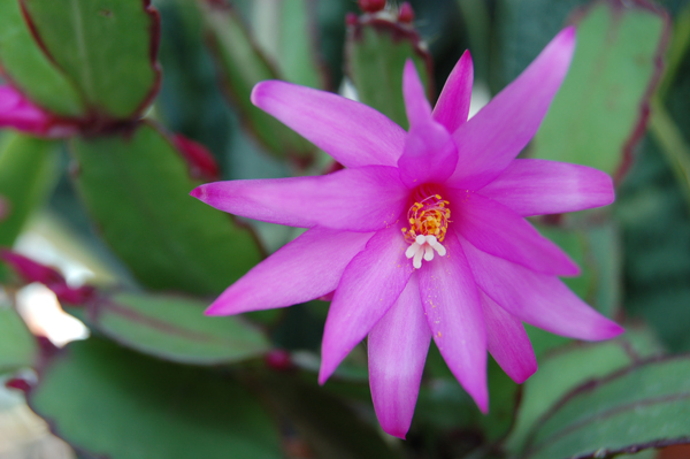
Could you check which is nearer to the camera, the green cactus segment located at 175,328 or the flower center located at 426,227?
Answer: Between the green cactus segment located at 175,328 and the flower center located at 426,227, the lens is nearest to the flower center.
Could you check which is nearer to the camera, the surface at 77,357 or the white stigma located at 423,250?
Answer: Between the surface at 77,357 and the white stigma located at 423,250, the lens is nearest to the white stigma located at 423,250.
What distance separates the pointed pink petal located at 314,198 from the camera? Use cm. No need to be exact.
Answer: From where the picture was taken, the pointed pink petal located at 314,198 is about 7 cm away.
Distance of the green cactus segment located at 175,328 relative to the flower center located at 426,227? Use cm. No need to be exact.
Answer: From the flower center located at 426,227 to the green cactus segment located at 175,328 it is 4 cm.
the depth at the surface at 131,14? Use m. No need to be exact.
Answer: From the lens, the surface at 131,14 is about 0.09 m away.
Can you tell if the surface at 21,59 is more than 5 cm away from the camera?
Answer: yes
